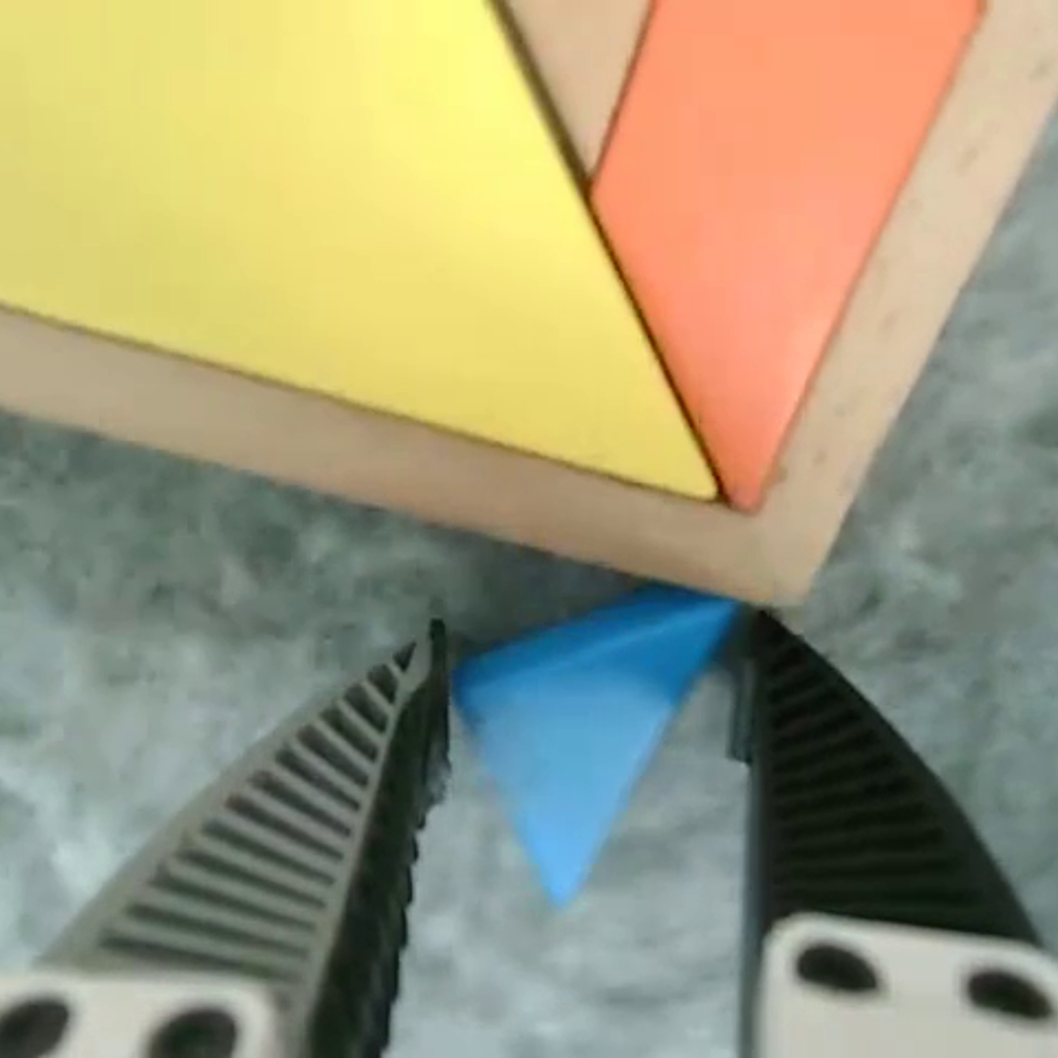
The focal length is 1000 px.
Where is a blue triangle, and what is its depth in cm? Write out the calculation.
Location: (569, 752)
Edges: (478, 654), (651, 756)
Size in pixels = √((651 - 478)² + (756 - 654)²) = 201 px
Actual size ≈ 2.3 cm
Depth = focal length · actual size / size in pixels = 1000 · 2.3 / 201 = 11.4 cm
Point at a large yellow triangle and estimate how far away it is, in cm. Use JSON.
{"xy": [252, 199], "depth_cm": 8.5}
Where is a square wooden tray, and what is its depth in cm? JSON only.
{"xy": [296, 430], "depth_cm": 9.4}
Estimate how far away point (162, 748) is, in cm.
12.3
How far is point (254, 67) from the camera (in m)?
0.081
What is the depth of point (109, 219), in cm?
8.5
